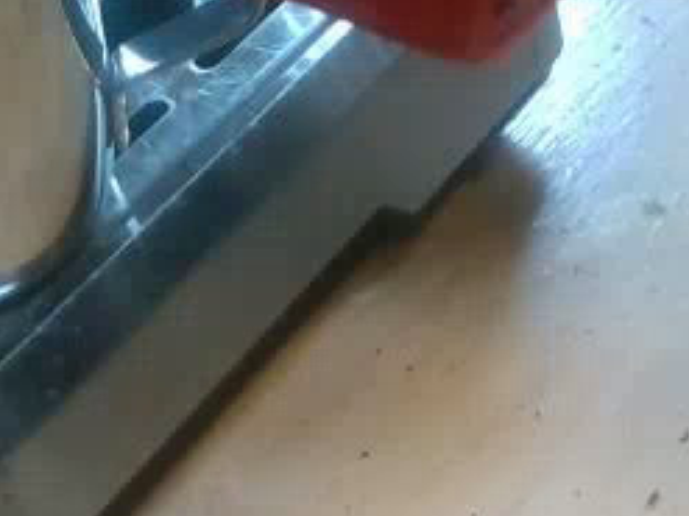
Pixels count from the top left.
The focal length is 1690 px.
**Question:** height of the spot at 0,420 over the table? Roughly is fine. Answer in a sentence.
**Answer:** Its height is 2 inches.

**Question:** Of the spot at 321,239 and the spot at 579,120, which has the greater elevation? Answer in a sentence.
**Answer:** The spot at 321,239 is higher.

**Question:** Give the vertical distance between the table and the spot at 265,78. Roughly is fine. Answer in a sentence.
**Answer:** It's 2 inches up.

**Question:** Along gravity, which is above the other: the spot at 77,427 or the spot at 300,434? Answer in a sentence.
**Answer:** It's the spot at 77,427.

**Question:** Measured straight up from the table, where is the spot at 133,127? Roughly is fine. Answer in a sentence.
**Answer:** It's 2 inches up.

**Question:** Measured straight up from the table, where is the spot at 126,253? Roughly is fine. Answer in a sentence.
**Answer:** It's 2 inches up.

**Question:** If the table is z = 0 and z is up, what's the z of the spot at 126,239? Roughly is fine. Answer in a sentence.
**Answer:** It's 2 inches up.

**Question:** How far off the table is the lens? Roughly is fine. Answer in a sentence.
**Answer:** The camera is at 10 inches.

